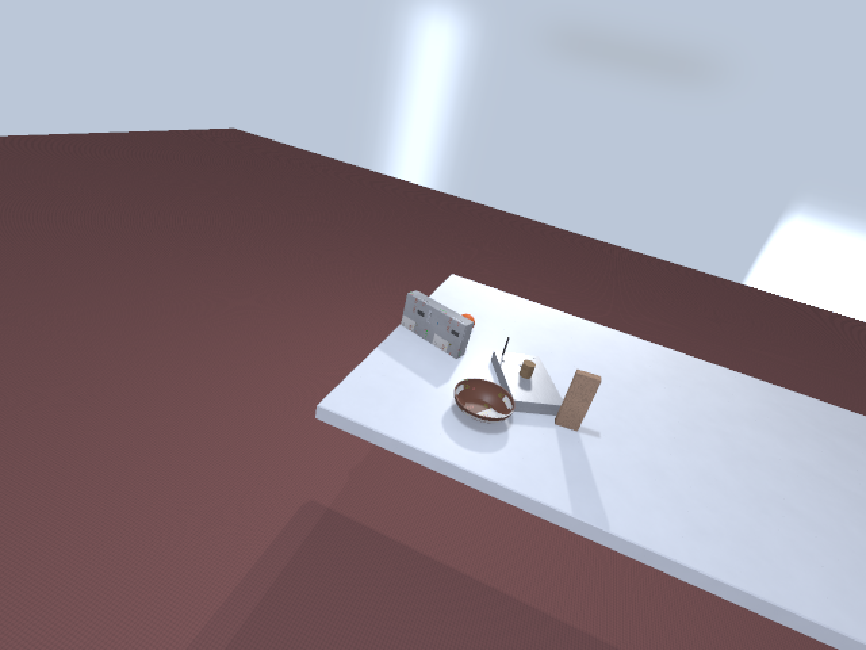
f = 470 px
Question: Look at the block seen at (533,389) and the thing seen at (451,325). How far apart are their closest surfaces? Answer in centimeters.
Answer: 5.7

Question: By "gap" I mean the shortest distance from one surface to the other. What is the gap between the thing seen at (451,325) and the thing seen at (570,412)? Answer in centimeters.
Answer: 22.7

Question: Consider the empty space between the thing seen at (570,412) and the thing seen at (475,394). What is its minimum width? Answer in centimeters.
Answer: 8.4

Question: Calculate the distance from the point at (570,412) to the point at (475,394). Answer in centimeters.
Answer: 16.8

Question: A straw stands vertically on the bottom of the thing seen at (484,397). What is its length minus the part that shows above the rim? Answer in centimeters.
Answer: 2.7

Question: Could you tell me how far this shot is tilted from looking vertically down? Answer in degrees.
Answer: 62

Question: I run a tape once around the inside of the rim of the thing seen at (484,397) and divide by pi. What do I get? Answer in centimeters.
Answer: 10.5

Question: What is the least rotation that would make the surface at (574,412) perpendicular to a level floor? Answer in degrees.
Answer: 0

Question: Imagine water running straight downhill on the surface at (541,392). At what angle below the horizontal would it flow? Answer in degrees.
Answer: 0

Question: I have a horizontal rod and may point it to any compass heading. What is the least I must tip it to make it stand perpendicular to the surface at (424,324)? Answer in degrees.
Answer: 0

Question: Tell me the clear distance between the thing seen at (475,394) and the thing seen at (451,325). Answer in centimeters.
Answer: 10.4

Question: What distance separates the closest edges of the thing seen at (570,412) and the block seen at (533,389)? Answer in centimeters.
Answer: 1.1

